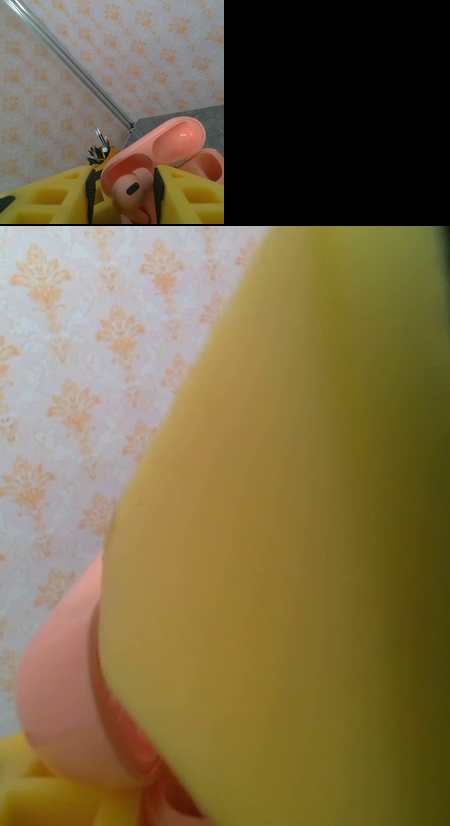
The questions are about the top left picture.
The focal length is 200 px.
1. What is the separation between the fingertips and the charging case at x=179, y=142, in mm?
34
